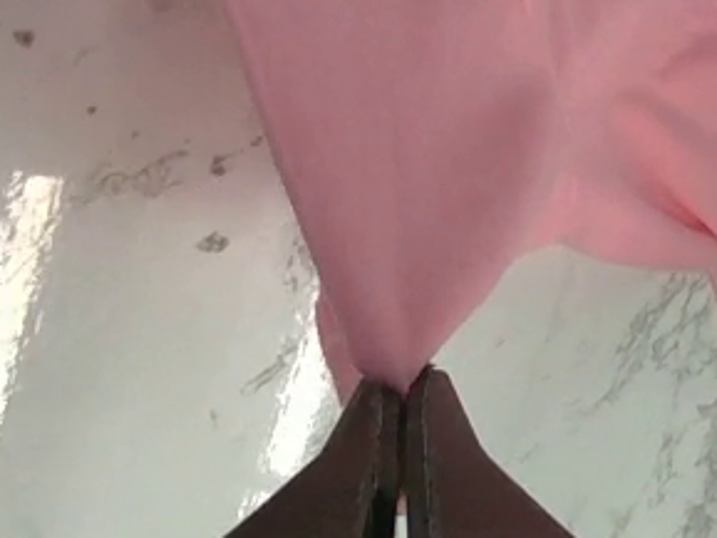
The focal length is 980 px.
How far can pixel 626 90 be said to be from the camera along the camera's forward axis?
1.290 ft

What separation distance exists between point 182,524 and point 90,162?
0.433 ft

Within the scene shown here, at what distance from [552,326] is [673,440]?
4.91 inches

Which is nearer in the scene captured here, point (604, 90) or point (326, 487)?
point (326, 487)

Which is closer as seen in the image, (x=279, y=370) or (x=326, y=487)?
(x=326, y=487)

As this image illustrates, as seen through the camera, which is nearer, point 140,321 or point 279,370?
point 140,321

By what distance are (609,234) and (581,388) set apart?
7.3 cm

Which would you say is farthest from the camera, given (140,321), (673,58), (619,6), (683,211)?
(683,211)

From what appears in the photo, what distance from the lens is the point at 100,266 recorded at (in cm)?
30.2

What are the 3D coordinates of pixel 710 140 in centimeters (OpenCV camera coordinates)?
(16.0, -5.9, 43.3)

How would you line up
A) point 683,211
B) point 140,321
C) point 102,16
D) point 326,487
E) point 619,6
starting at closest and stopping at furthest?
point 326,487 → point 102,16 → point 140,321 → point 619,6 → point 683,211

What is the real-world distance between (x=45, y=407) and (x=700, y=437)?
0.348 meters

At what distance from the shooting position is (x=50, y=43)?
27.7cm

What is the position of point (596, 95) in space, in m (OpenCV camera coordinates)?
(0.096, -0.070, 0.385)

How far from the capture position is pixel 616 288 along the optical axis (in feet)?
1.436

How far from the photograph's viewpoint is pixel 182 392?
1.080ft

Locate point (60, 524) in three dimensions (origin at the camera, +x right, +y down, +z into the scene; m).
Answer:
(-0.095, 0.082, 0.317)

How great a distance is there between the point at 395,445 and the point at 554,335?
321 mm

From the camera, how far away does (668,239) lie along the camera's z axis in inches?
17.49

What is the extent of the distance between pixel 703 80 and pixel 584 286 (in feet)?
0.343

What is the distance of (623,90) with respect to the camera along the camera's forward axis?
0.393 m

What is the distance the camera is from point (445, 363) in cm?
39.2

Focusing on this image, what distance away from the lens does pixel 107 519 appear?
32.6 cm
